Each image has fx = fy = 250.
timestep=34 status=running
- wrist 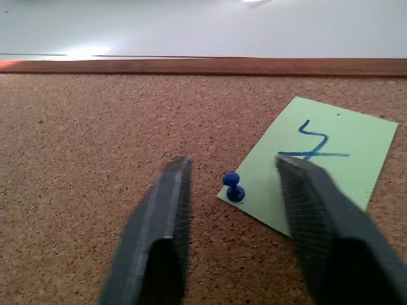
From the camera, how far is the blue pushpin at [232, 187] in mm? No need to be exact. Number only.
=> 102
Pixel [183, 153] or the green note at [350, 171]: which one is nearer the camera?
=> green note at [350, 171]
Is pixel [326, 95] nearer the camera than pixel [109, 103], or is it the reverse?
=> pixel [326, 95]
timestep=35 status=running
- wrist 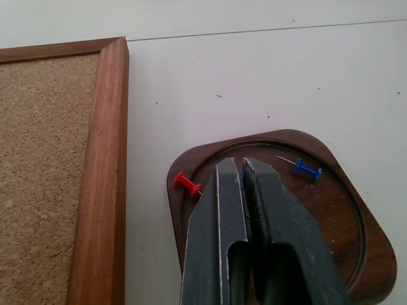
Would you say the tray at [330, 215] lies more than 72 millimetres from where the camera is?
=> Yep.
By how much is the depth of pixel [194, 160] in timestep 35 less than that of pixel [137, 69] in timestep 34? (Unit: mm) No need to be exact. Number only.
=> 45
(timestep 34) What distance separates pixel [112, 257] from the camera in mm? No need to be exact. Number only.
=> 96
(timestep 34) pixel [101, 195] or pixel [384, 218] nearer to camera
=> pixel [384, 218]
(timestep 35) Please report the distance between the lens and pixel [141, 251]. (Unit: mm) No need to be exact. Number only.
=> 117
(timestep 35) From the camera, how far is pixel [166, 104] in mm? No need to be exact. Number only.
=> 175
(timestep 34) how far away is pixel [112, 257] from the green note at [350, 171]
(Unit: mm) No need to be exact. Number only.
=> 103
